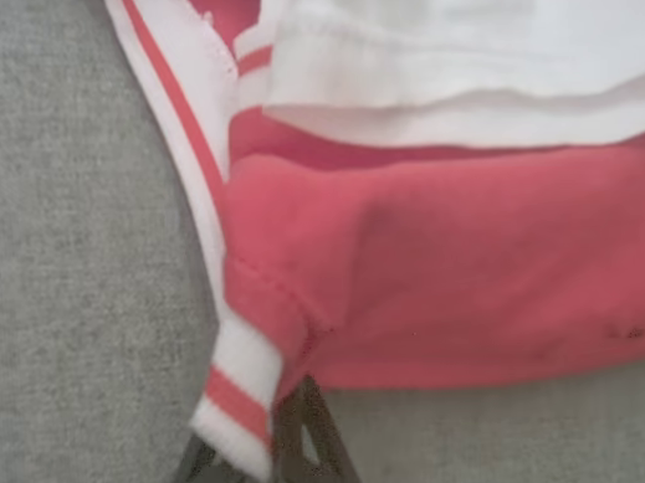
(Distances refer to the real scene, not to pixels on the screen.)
distance from the spot at pixel column 446, row 350 to the spot at pixel column 375, row 404: 1.8 centimeters
range to the spot at pixel column 216, row 30: 13.0 centimeters
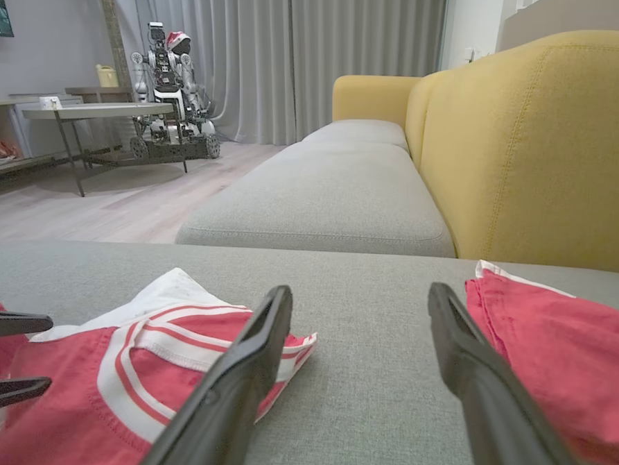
distance from the spot at pixel column 405, row 384 to the spot at pixel column 454, row 348: 18.5 centimeters
range to the spot at pixel column 611, row 298: 35.3 centimeters
